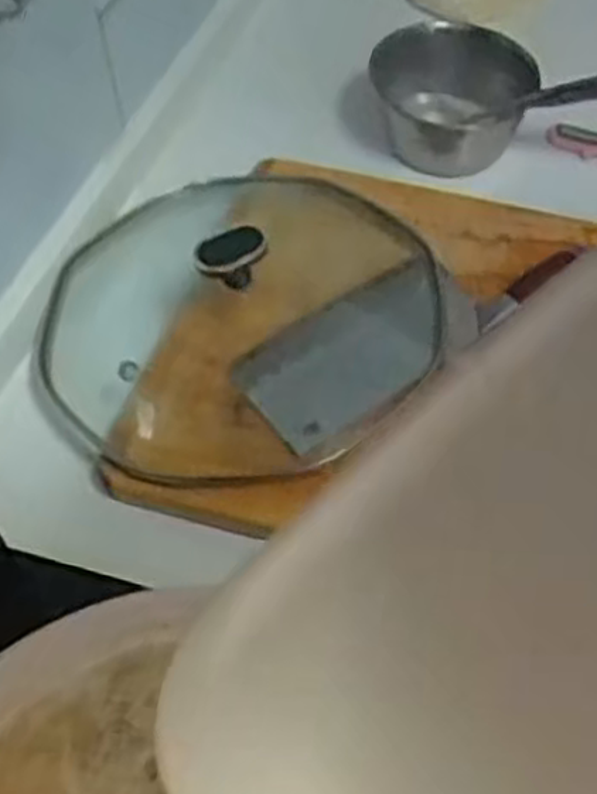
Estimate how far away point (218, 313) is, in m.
0.68
